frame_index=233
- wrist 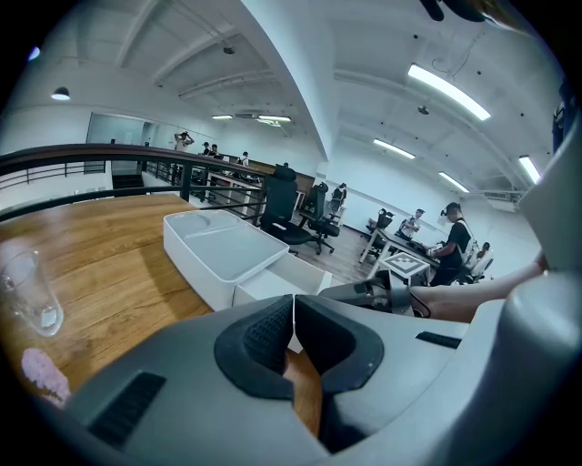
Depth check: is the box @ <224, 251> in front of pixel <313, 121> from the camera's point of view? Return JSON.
{"answer": true}

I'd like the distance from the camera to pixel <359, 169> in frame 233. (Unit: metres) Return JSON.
{"answer_m": 4.34}

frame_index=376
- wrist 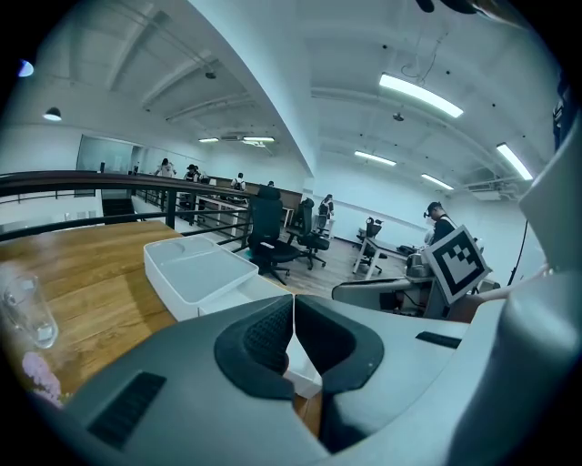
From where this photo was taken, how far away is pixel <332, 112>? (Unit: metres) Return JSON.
{"answer_m": 2.72}

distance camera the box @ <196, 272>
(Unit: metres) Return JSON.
{"answer_m": 0.25}

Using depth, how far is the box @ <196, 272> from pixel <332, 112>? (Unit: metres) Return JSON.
{"answer_m": 4.11}

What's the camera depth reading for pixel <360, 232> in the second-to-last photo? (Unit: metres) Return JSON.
{"answer_m": 4.74}

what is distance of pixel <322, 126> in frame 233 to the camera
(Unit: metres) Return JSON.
{"answer_m": 2.50}

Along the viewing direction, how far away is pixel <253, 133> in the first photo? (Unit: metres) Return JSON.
{"answer_m": 4.85}

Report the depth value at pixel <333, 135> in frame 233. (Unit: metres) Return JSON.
{"answer_m": 3.59}

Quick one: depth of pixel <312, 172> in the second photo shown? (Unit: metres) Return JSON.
{"answer_m": 4.48}

